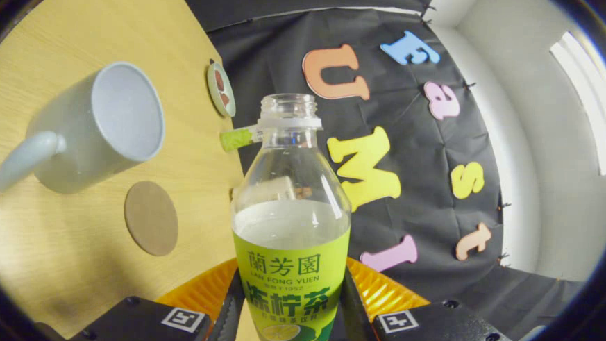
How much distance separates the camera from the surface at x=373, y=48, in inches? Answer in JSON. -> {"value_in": 37.5}
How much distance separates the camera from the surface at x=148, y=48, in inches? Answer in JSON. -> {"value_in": 10.1}
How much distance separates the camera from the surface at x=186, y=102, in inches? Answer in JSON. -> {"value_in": 15.1}
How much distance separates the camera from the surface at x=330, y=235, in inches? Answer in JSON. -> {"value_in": 3.8}
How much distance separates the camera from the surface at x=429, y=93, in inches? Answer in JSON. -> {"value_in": 36.8}
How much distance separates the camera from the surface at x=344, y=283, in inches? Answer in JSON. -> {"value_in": 4.4}
